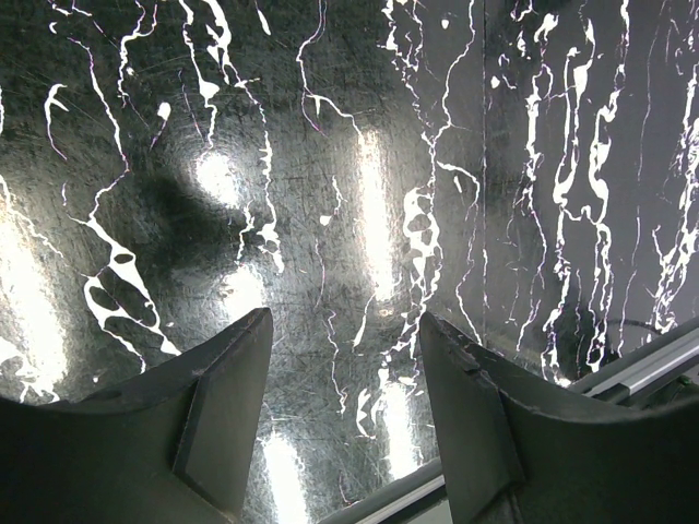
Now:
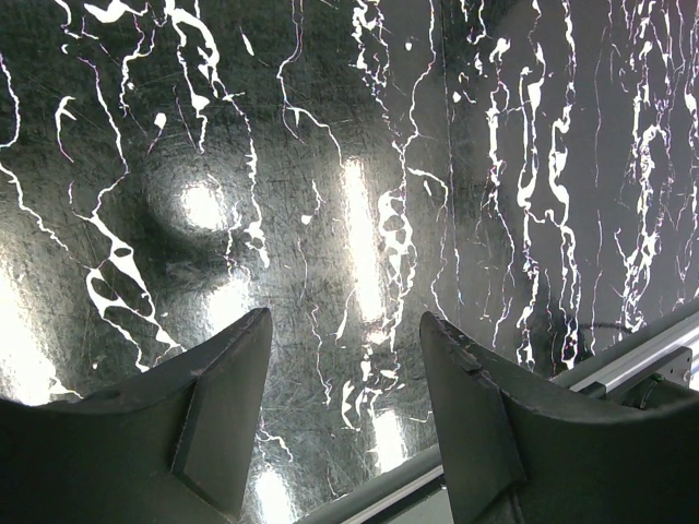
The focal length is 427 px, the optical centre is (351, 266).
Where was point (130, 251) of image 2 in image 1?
[132, 257]
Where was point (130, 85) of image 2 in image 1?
[129, 70]
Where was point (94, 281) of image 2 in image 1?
[93, 290]
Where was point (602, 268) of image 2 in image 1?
[637, 267]
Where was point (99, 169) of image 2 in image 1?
[96, 167]
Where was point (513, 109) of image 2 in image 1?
[556, 96]
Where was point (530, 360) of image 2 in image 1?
[554, 364]
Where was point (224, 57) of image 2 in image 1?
[236, 37]
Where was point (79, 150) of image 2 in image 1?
[72, 145]
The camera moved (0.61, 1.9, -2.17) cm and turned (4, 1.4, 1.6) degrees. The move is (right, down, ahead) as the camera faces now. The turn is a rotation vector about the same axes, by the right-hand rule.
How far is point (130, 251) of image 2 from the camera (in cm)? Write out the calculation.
In image 1: (132, 257)
Lens distortion: small
Without the rotation = (132, 257) rotated by (-4, -1.4, -1.6) degrees = (119, 293)
Parallax in y = 293 − 251 = 42 px
Pixels from centre = 293 − 266 = 27 px
Depth = (focal length × move down − pixels from centre × move ahead) / parallax = (427 × 1.9 − 27 × (-2.17)) / 42 = (811.3 − (-58.59)) / 42 = 869.89 / 42 = 20.7 cm
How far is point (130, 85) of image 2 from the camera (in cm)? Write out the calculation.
In image 1: (129, 70)
Lens distortion: small
Without the rotation = (129, 70) rotated by (-4, -1.4, -1.6) degrees = (117, 109)
Parallax in y = 109 − 85 = 24 px
Pixels from centre = 109 − 266 = -157 px
Depth = (focal length × move down − pixels from centre × move ahead) / parallax = (427 × 1.9 − (-157) × (-2.17)) / 24 = (811.3 − 340.69) / 24 = 470.61 / 24 = 19.6 cm
